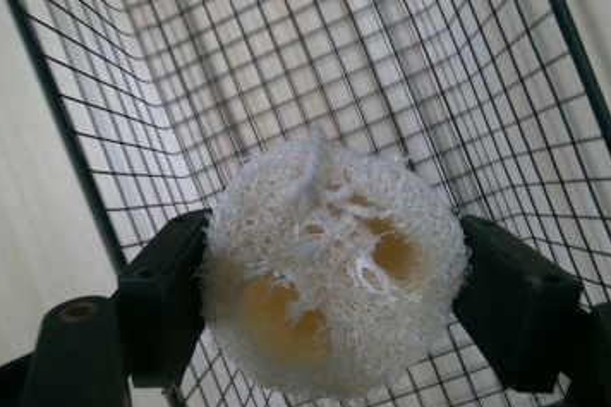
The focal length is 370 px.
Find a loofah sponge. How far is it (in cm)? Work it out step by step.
Location: (335, 263)
Edges: (209, 227), (445, 317)
Size in pixels = √((445 − 209)² + (317 − 227)²) = 253 px
Actual size ≈ 5.1 cm
Depth = focal length × actual size ÷ size in pixels = 370 × 5.1 ÷ 253 = 7.5 cm
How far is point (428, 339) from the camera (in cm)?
7.4
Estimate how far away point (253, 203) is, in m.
0.072
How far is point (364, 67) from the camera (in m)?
0.180
